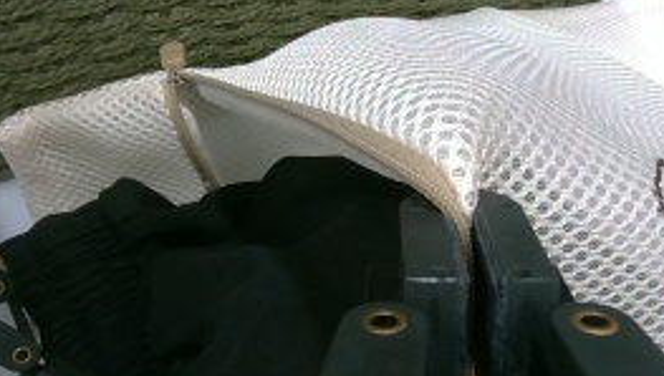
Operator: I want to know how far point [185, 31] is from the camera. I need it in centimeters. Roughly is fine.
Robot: roughly 25 centimeters
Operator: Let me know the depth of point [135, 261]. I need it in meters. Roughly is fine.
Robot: roughly 0.20 meters
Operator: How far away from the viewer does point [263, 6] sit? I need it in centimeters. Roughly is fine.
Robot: roughly 25 centimeters
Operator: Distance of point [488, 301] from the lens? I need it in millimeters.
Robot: roughly 80 millimeters
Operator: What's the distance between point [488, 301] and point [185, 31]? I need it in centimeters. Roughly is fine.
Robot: roughly 21 centimeters
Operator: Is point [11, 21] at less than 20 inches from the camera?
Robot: yes
